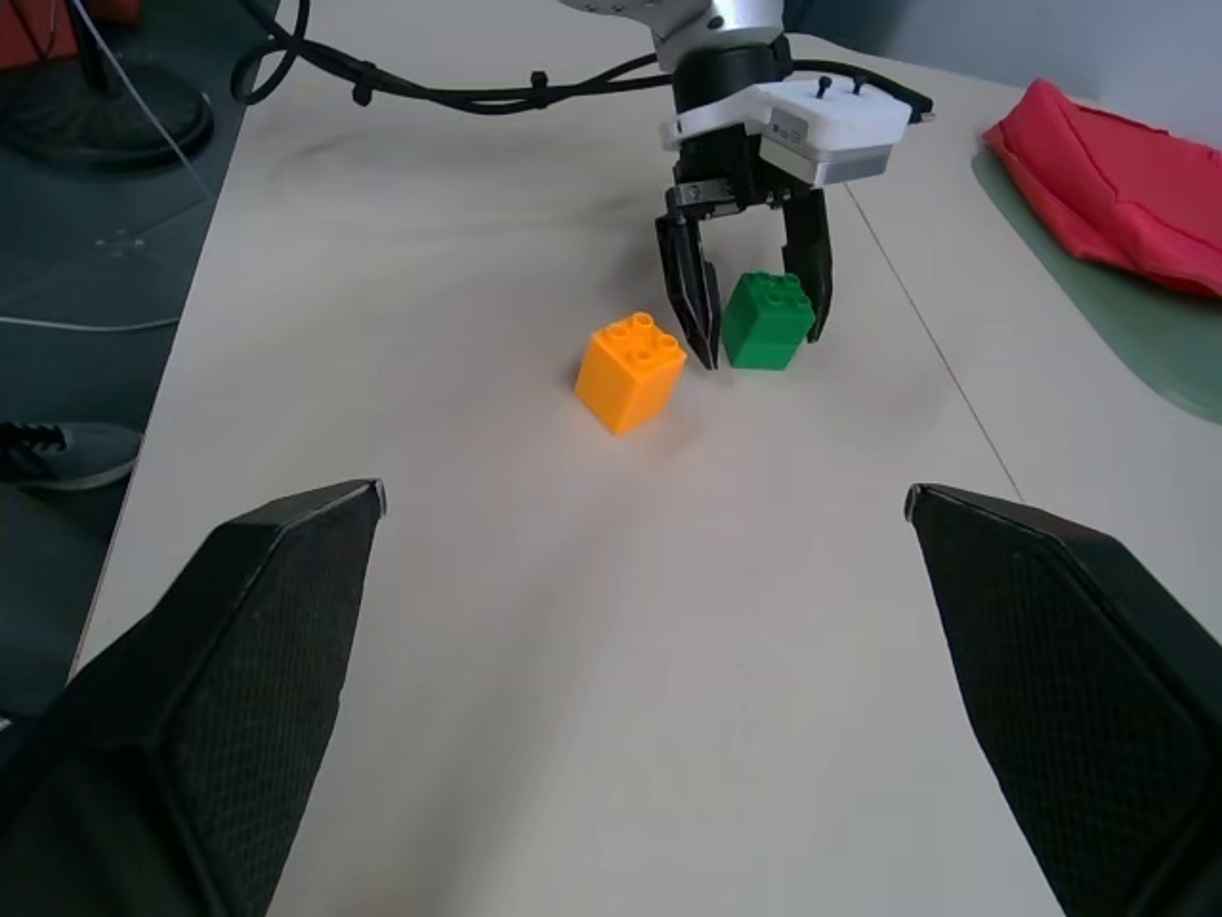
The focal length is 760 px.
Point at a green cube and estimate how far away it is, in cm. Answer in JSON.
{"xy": [766, 323], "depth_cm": 35.1}
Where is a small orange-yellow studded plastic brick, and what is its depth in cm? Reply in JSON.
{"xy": [634, 362], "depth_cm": 29.9}
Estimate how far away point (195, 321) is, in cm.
31.6
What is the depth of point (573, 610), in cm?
26.9
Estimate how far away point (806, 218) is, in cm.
36.1
